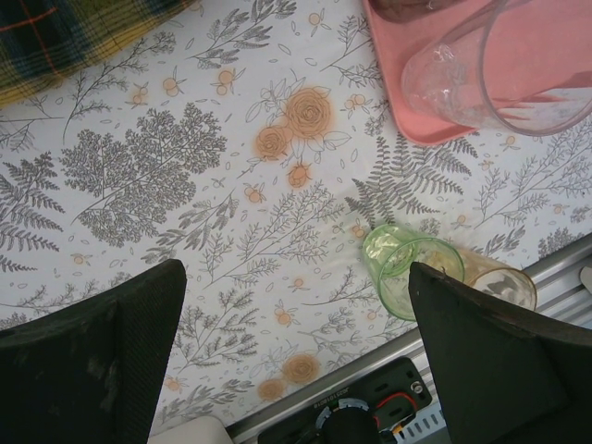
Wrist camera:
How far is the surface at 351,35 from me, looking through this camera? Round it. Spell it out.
thirty-one centimetres
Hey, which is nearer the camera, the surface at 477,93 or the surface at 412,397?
the surface at 477,93
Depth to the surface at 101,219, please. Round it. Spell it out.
thirty-three centimetres
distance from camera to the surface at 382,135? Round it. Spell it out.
thirty-four centimetres
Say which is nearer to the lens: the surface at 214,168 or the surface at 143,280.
the surface at 143,280
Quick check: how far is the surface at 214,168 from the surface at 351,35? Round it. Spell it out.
seventeen centimetres
